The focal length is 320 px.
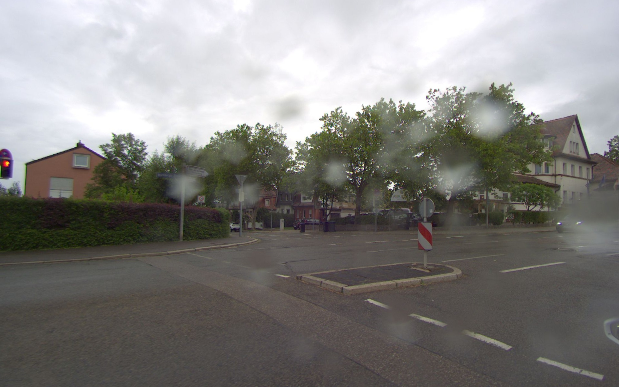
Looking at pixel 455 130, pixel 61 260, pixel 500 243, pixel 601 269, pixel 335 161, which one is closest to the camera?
pixel 601 269

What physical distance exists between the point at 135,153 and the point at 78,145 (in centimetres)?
765

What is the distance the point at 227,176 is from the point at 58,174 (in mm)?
19175

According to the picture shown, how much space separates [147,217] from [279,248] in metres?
5.91

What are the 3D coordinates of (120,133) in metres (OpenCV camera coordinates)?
(-19.43, -6.02, 32.24)

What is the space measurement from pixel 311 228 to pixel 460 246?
3620cm

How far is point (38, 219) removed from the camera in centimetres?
1140

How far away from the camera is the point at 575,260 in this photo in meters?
9.03

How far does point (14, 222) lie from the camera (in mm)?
11034

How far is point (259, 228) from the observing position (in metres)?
54.1

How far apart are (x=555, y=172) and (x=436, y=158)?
26.4 m

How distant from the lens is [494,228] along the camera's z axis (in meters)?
26.0

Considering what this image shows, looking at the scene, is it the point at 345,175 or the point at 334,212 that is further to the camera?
the point at 334,212

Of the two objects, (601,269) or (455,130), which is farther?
(455,130)

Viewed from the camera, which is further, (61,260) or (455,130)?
(455,130)

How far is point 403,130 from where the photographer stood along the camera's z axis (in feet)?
100.0

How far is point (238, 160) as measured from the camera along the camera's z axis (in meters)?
47.0

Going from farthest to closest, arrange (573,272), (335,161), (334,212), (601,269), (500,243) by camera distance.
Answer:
(334,212)
(335,161)
(500,243)
(601,269)
(573,272)

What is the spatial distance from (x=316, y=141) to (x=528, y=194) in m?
21.0

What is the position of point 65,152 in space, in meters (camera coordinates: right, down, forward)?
(-27.02, -4.59, 34.77)

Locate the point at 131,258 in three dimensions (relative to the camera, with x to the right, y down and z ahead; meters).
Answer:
(-5.93, 1.96, 10.40)

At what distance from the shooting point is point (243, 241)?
15.8m

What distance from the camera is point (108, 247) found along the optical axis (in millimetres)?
12371
